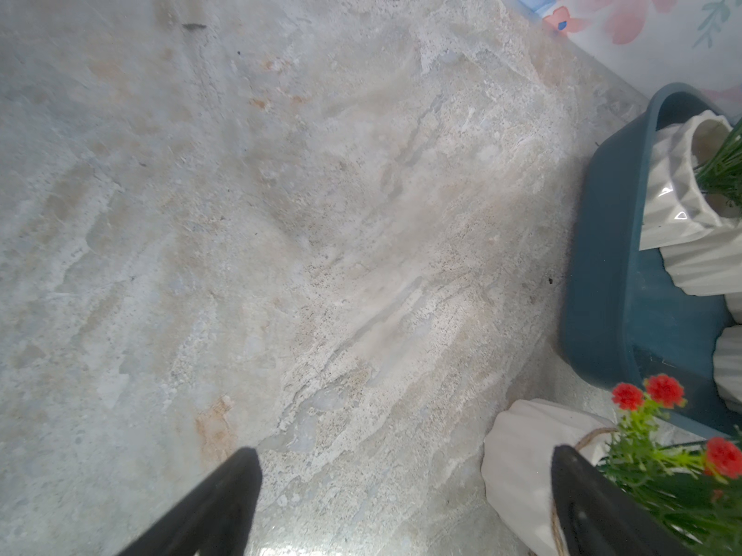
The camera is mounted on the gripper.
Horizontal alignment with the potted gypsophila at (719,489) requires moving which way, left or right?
right
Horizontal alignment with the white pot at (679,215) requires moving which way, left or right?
right
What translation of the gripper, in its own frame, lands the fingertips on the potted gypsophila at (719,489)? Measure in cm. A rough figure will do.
right: 13, then down: 4, then forward: 2
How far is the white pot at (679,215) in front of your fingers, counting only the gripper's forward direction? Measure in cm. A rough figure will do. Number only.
17
